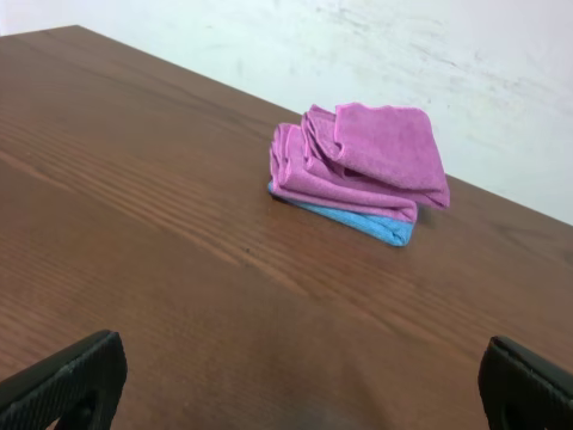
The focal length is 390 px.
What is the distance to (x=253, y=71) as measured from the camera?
630 millimetres

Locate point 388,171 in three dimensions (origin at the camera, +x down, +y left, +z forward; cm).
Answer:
(-4.1, -9.7, 36.6)

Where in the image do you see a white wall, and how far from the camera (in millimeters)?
[512,83], 525 millimeters

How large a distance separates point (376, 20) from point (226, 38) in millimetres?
236

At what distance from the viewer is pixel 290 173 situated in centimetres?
38.0

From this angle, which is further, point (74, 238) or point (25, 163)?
point (25, 163)

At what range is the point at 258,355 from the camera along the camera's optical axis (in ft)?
0.87

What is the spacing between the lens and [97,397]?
8.5 centimetres

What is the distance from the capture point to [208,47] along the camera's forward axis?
633mm

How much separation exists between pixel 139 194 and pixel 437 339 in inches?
11.60

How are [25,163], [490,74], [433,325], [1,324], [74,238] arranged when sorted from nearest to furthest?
[1,324] < [74,238] < [433,325] < [25,163] < [490,74]

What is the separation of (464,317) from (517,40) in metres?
0.39

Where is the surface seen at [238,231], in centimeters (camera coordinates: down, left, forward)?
(1.5, 4.4, 36.2)

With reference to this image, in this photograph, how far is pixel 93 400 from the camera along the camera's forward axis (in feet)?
0.28

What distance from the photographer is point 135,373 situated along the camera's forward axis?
235 millimetres

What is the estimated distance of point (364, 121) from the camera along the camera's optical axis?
0.41 metres

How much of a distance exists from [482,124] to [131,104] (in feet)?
1.61

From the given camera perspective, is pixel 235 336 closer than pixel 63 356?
No
